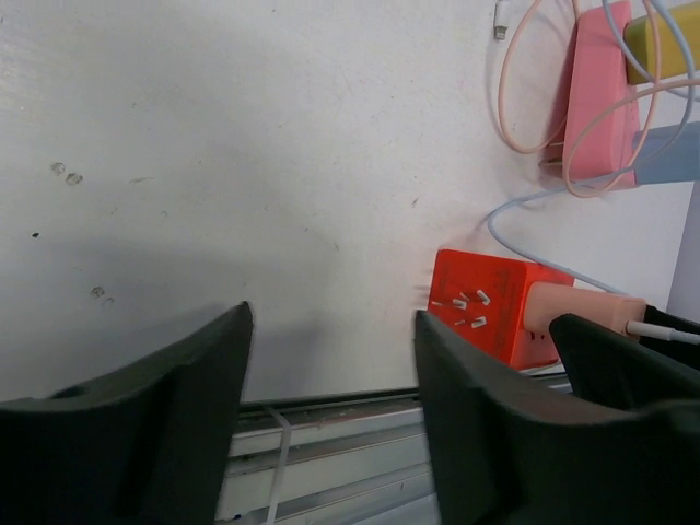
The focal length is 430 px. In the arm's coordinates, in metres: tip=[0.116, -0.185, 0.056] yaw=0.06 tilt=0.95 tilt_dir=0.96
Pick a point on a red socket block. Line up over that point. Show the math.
Red socket block: pixel (479, 290)
Where the gripper would land: (258, 288)
Error right in the image ≈ 0.114 m
Error up in the image ≈ -0.012 m
Image right, in the arm's axes = (cos(yaw), sin(yaw)) = (cos(0.06), sin(0.06)) = (0.998, 0.060)
Image up, in the arm's axes = (-sin(yaw), cos(yaw)) = (-0.060, 0.998)
Move = error right × image right + error up × image up = 0.114 × (0.998, 0.060) + (-0.012) × (-0.060, 0.998) = (0.114, -0.005) m
Goal = tip + move = (0.116, -0.185) + (0.114, -0.005) = (0.230, -0.190) m
Distance to move = √(0.114² + (-0.005)²) = 0.114 m
Lined up before moving (within 0.02 m)? 0.114 ≥ 0.02, so no
